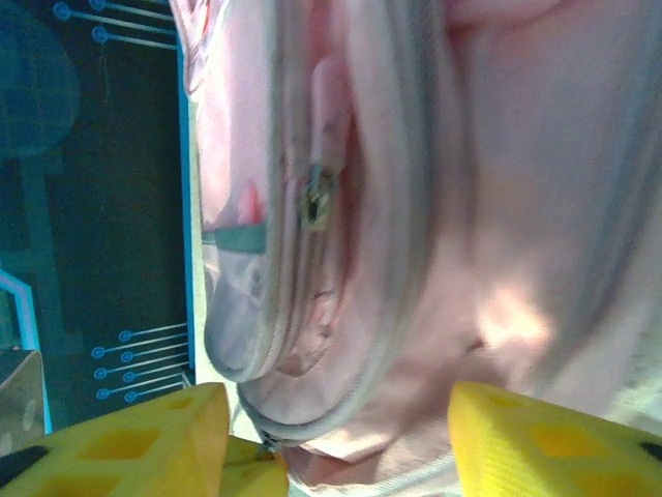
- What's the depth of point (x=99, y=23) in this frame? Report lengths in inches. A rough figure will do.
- Approx. 20 inches
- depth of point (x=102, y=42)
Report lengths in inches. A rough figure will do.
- Approx. 21 inches
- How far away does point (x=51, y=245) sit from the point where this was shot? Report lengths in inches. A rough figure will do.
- Approx. 21 inches
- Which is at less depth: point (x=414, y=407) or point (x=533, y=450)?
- Point (x=533, y=450)
